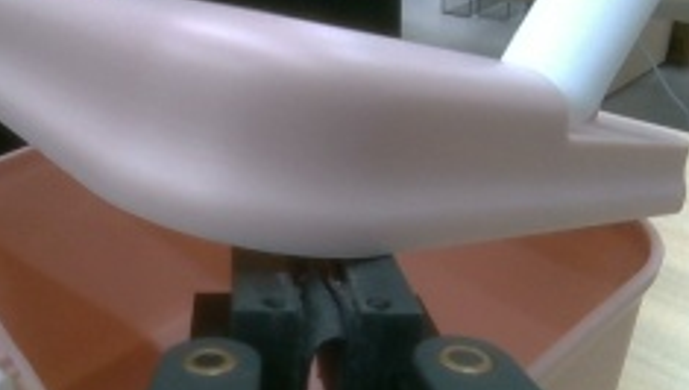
Estimate the camera's range to the spot at pixel (452, 36). I need it in m.
=> 2.537m
is the spot at pixel (491, 215) behind the spot at pixel (250, 60) depth-wise
Reply YES or NO.
=> YES
Report the depth value at the spot at pixel (373, 1). I need it in m.
=> 1.507m
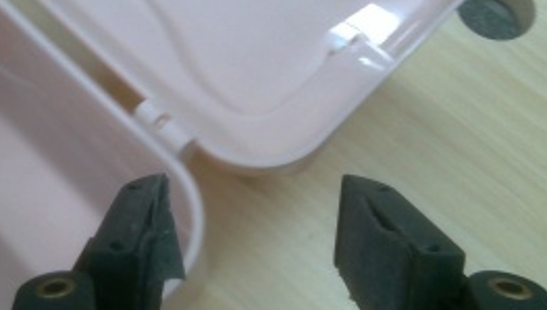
Estimate the camera's range to the spot at pixel (485, 252). I need it in m.
=> 0.263m
is the spot at pixel (537, 28) behind the spot at pixel (202, 279) depth-wise
Reply YES or NO.
=> YES
Report the depth value at the spot at pixel (59, 26). I need it in m.
=> 0.289m
